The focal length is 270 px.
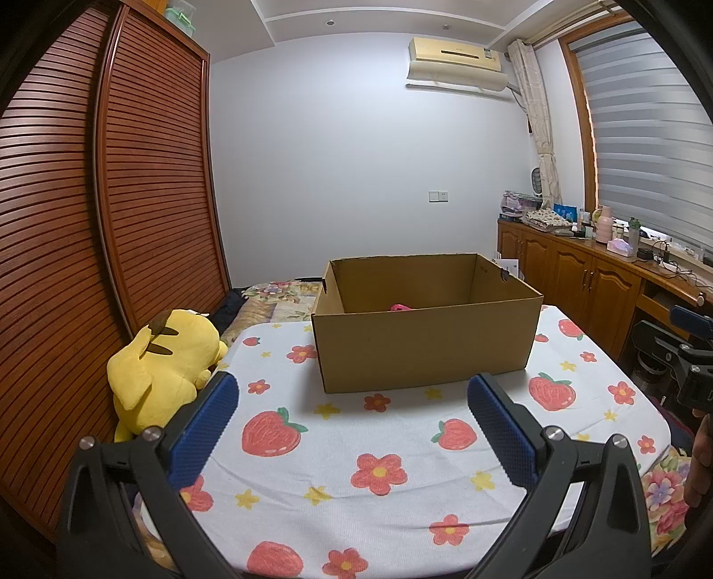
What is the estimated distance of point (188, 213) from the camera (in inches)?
37.38

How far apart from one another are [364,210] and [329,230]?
327 mm

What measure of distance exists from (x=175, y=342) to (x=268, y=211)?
1737 mm

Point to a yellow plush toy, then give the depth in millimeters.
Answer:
(164, 369), 546 millimeters

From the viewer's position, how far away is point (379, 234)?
88.08 inches

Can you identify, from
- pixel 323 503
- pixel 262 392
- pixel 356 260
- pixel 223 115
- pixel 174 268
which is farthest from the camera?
pixel 223 115

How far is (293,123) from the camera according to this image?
1.844m

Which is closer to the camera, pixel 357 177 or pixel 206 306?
pixel 206 306

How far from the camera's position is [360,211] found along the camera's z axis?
2.154 metres

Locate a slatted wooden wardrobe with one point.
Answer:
(111, 200)

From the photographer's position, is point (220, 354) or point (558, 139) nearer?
point (220, 354)

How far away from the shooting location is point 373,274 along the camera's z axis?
20.97 inches

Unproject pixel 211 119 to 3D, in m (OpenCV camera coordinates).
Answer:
(-1.235, -1.515, 1.758)

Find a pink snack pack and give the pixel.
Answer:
[401,307]

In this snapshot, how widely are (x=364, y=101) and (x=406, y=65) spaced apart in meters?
0.528

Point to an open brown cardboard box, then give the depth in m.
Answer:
(424, 351), 0.329 m

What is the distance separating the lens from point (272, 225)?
7.093 feet

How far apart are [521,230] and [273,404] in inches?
85.77

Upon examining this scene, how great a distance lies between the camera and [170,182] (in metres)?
0.801

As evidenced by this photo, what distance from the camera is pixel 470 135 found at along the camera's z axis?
1910 millimetres

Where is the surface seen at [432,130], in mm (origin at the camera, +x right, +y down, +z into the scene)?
(636, -1362, 1899)
